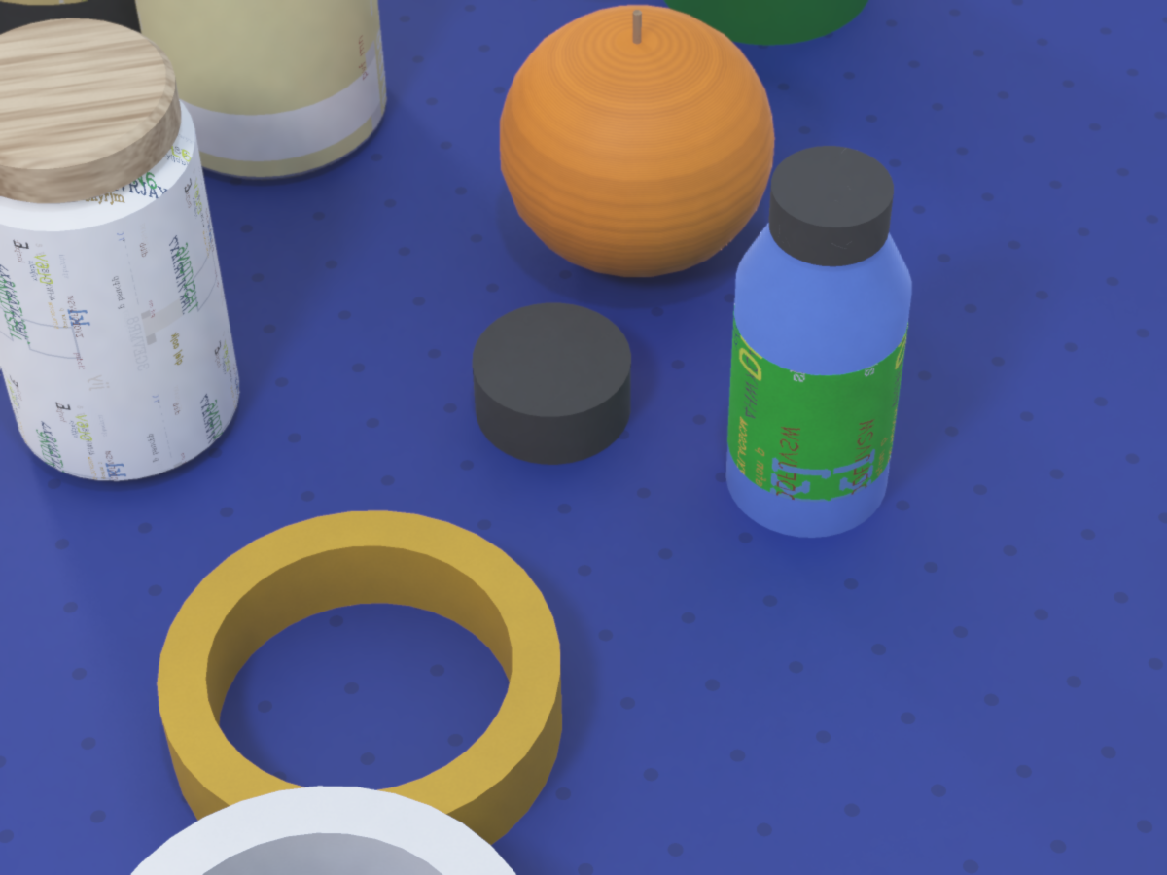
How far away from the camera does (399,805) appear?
51.9 cm

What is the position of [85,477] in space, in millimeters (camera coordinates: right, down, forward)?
(-138, 11, 642)

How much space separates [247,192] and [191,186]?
0.137 m

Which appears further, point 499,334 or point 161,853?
point 499,334

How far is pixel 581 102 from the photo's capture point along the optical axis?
651 mm

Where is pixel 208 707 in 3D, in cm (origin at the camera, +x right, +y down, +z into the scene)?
(-9.2, 6.6, 56.7)

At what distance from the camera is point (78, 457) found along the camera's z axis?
25.05 inches

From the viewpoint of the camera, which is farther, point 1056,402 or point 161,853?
point 1056,402

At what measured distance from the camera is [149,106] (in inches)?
22.56

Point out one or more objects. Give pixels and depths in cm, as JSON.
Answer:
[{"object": "cap", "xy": [552, 383], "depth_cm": 64.5}]

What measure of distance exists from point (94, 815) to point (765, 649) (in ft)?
0.577

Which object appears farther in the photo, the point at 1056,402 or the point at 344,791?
the point at 1056,402

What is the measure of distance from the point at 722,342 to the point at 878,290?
112 mm

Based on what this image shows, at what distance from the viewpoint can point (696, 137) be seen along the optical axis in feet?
2.133

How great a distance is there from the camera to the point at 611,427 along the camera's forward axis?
651mm

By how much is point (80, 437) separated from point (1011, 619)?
25.5cm

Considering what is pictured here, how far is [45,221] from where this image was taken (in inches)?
22.54

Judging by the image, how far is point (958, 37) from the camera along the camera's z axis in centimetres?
77.8
